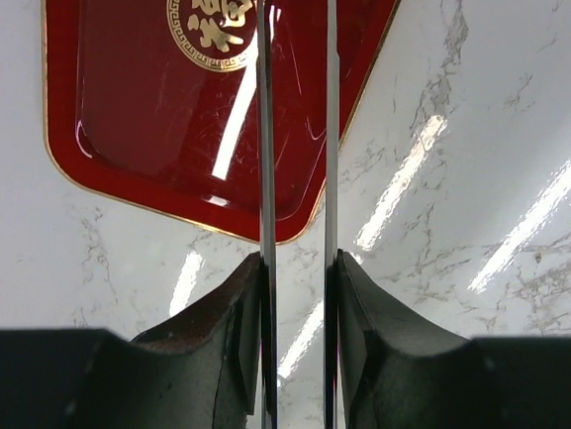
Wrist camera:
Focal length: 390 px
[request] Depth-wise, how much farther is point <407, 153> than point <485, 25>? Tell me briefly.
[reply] With point <485, 25> set to zero depth, point <407, 153> sits at 3.9 cm.
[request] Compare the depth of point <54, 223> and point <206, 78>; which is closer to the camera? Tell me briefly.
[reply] Of point <54, 223> and point <206, 78>, the lower depth value goes to point <206, 78>.
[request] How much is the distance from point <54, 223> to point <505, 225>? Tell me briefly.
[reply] A string stretched from point <54, 223> to point <505, 225> would measure 31.9 cm.
